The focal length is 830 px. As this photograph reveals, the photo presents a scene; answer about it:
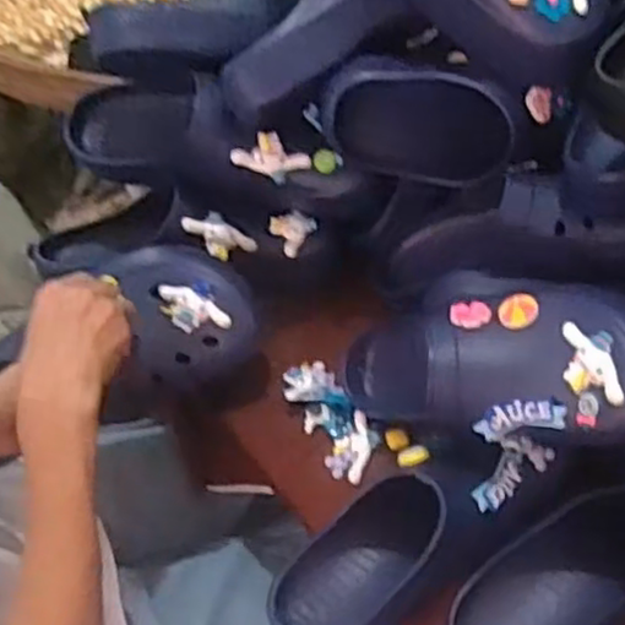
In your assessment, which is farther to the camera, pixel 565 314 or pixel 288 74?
pixel 288 74

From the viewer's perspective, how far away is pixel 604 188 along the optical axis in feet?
2.048

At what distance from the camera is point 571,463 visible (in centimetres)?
60.7

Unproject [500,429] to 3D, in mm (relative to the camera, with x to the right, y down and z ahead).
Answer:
(130, 81, 556)

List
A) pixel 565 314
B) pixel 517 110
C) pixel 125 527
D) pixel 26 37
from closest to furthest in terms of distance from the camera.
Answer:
pixel 565 314
pixel 517 110
pixel 125 527
pixel 26 37

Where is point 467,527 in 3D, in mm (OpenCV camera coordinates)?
(116, 162, 600)

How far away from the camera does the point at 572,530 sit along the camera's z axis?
0.582m

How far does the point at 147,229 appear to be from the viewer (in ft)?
2.681

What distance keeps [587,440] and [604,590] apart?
12.2 centimetres

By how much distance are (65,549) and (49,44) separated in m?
0.702

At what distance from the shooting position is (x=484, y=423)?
0.559m

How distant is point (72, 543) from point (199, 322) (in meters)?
0.210

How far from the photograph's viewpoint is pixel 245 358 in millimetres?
719

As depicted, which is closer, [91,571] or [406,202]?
[91,571]

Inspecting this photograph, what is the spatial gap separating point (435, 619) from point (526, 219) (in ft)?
1.039

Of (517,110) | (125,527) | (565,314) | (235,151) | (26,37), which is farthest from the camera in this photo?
(26,37)

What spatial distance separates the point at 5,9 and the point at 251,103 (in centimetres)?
53.7

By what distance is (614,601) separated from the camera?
55.2 cm

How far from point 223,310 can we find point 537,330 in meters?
0.265

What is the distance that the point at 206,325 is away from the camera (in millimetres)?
699

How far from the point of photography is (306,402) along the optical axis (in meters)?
0.727

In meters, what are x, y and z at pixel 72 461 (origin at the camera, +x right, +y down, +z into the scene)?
(-0.156, 0.101, 0.569)

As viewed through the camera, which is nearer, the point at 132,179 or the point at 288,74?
the point at 288,74
